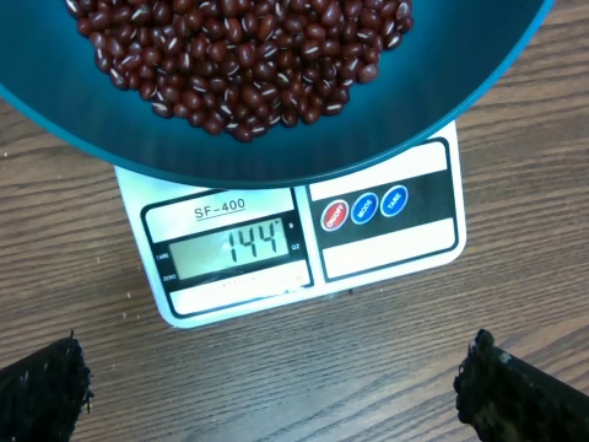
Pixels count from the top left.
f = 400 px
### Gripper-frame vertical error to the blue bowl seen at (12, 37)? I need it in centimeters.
up by 7.0cm

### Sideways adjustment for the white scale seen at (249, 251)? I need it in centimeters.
left by 1.5cm

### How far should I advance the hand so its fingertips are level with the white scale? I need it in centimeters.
8.9cm

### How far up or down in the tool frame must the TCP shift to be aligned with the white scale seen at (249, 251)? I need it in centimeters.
down by 2.1cm

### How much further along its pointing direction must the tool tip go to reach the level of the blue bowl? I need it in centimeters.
4.8cm

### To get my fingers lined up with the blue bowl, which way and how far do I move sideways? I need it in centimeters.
left by 7.3cm

